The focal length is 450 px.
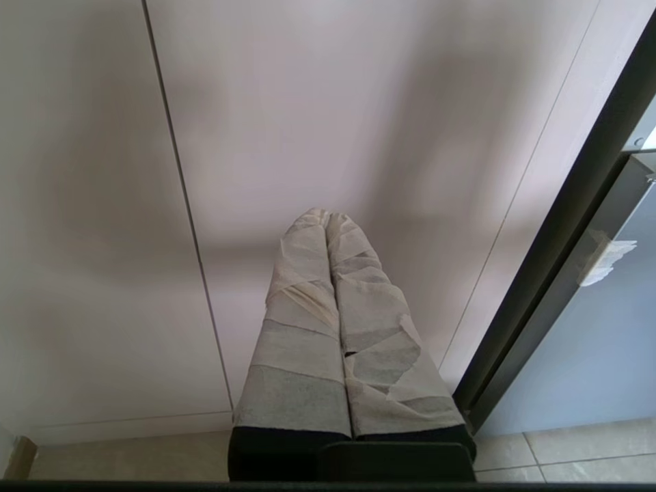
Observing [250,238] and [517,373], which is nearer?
[250,238]

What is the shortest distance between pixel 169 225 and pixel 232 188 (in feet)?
0.345

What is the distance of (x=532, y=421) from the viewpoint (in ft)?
3.655

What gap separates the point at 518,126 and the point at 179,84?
41.2 centimetres

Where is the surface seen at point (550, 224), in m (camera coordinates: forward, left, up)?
(0.771, -0.358, 0.035)

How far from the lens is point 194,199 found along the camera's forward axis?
0.567 metres

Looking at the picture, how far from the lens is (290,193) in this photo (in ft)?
1.942

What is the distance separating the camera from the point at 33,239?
0.557 metres

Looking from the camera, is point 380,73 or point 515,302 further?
point 515,302

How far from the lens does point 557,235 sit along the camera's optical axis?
752 mm

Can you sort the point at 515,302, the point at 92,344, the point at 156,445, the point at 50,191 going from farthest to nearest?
1. the point at 156,445
2. the point at 515,302
3. the point at 92,344
4. the point at 50,191

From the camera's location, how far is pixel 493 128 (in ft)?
1.904

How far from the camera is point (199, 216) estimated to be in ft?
1.933

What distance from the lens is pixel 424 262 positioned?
746 millimetres

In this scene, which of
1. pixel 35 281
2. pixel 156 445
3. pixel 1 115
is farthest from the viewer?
pixel 156 445

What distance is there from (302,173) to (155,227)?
211 mm

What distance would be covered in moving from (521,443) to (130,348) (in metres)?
0.957

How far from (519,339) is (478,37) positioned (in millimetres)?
588

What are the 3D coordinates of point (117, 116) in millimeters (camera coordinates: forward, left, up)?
(467, 230, 141)

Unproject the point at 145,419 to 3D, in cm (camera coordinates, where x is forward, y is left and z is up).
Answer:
(98.1, 42.1, -39.8)

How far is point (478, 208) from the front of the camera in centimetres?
67.8

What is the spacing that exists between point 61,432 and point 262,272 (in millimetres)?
683

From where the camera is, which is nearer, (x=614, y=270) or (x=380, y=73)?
(x=380, y=73)
